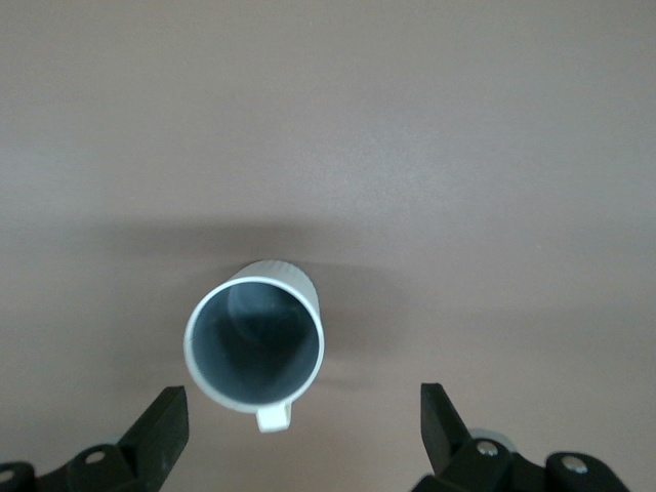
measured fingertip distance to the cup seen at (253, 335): 170 millimetres
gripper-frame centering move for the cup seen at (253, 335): 51 millimetres to the left; 31 millimetres down
